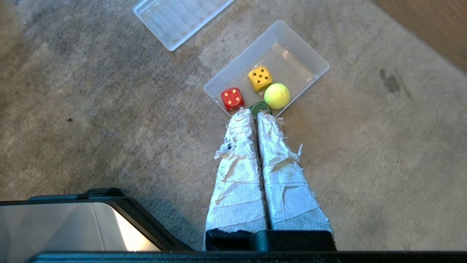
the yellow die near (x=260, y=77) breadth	55 millimeters
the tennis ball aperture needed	64 millimeters
